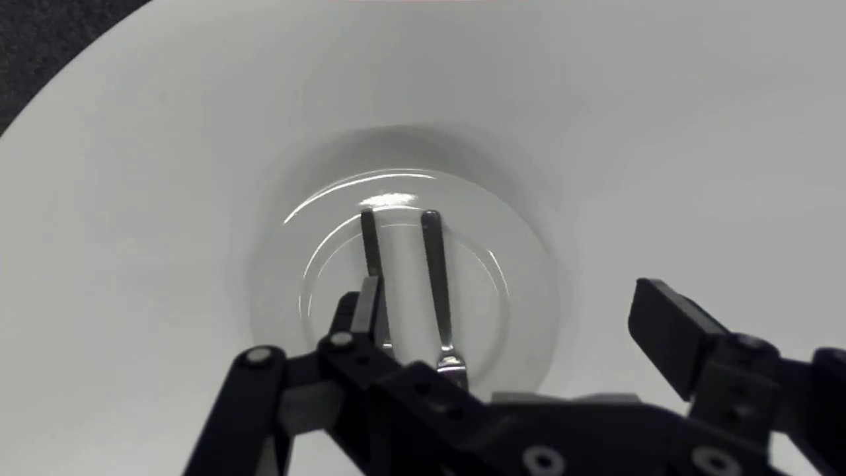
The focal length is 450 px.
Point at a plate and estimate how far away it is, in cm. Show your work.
Location: (309, 268)
Edge pixels: (268, 240), (558, 307)
Apparent size = √((558 - 268)² + (307 - 240)²) = 298 px
Real size ≈ 24.2 cm
Depth = focal length × real size / apparent size = 450 × 24.2 / 298 = 36.5 cm
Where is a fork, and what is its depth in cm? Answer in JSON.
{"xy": [451, 362], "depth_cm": 39.4}
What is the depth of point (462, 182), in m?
0.343
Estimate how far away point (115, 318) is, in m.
0.405
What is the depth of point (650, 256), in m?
0.375
